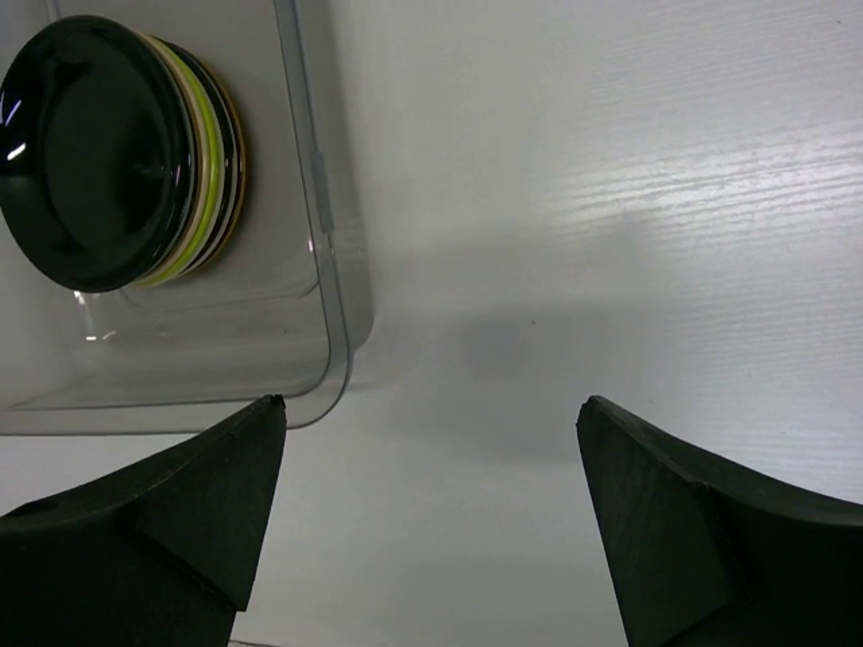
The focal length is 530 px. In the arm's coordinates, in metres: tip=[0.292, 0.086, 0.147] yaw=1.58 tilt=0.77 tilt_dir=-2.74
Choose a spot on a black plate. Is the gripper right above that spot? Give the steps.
Black plate: at (97, 185)
Where the gripper would land: (534, 327)
Gap right in the picture ≈ -0.241 m
Gap up in the picture ≈ 0.081 m
Picture right, in the arm's axes = (cos(yaw), sin(yaw)) = (cos(1.58), sin(1.58)) = (-0.009, 1.000)
Picture up, in the arm's axes = (-sin(yaw), cos(yaw)) = (-1.000, -0.009)
Move = gap right * picture right + gap up * picture up = -0.241 * (-0.009, 1.000) + 0.081 * (-1.000, -0.009) = (-0.079, -0.242) m
Target = tip + move = (0.292, 0.086) + (-0.079, -0.242) = (0.213, -0.156) m
Length of the move = sqrt((-0.079)^2 + (-0.242)^2) = 0.255 m
Lined up (within 0.02 m)? 0.255 >= 0.02, so no
